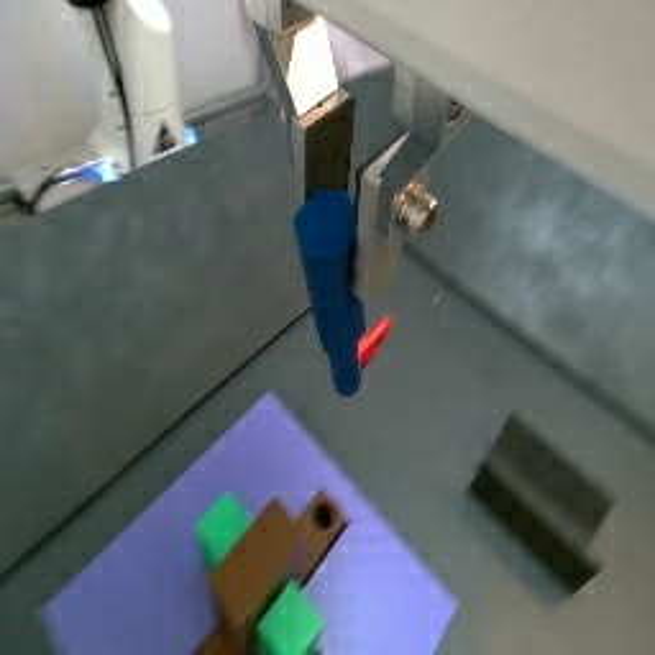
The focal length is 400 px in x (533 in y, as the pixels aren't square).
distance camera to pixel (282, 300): 54.5 cm
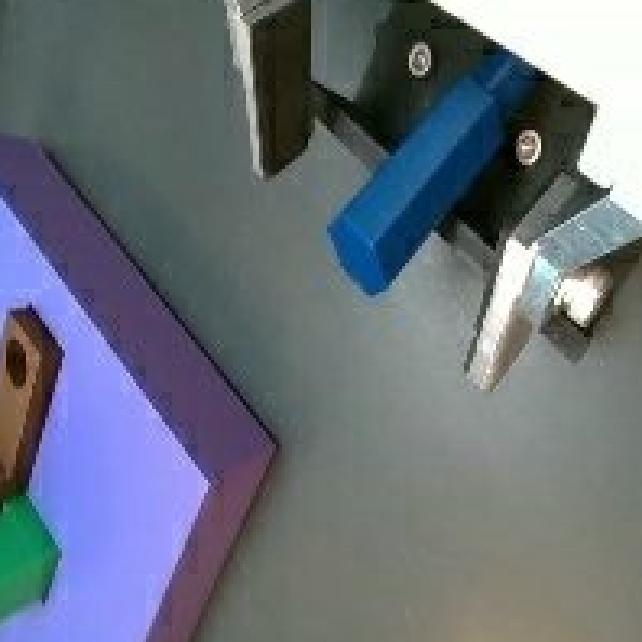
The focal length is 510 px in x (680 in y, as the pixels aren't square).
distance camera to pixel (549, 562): 19.8 cm
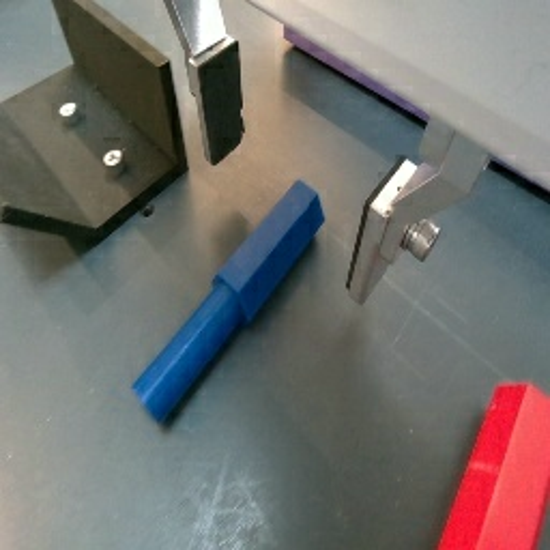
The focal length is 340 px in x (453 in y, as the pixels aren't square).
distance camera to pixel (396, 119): 21.5 cm
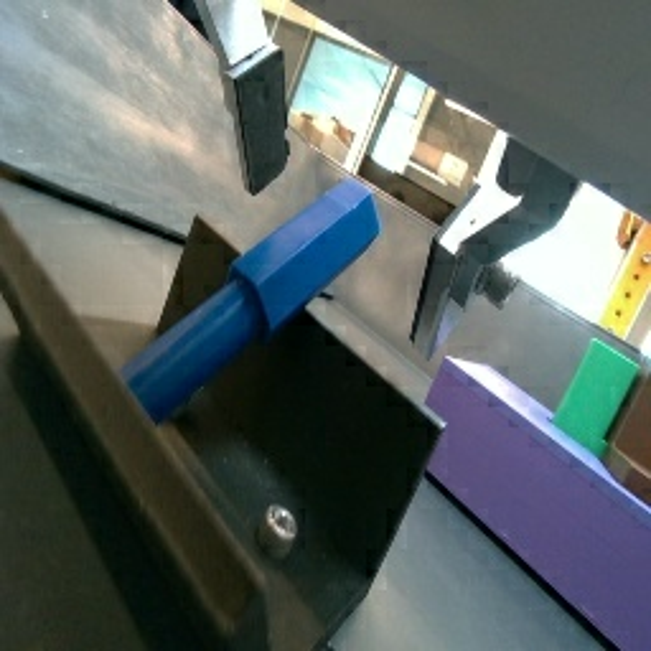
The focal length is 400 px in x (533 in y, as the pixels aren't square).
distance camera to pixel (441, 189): 177.3 cm
